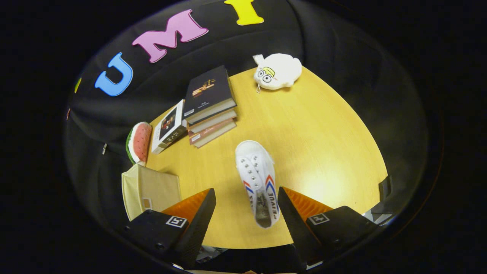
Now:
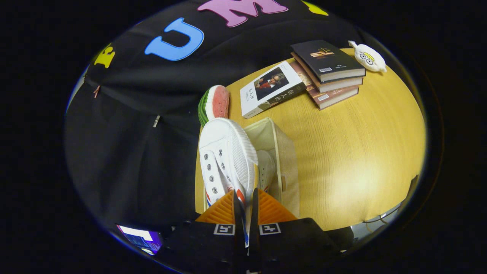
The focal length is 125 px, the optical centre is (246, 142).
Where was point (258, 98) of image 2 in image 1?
[159, 138]
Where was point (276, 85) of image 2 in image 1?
[169, 126]
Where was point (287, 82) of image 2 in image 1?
[173, 124]
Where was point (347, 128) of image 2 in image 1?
[216, 164]
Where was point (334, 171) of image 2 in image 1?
hidden
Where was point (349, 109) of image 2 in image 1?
[222, 145]
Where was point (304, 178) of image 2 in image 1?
hidden
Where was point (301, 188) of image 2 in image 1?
hidden
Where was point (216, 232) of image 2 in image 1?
on the gripper
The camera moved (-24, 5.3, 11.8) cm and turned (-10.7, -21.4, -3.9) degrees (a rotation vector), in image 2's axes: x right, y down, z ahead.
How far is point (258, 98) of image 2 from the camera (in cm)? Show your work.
Match in image 1: (159, 138)
Lens distortion: too large to triangulate
Depth ≈ 43.9 cm
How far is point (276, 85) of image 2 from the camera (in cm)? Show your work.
Match in image 1: (169, 126)
Lens distortion: too large to triangulate
Depth ≈ 39.1 cm
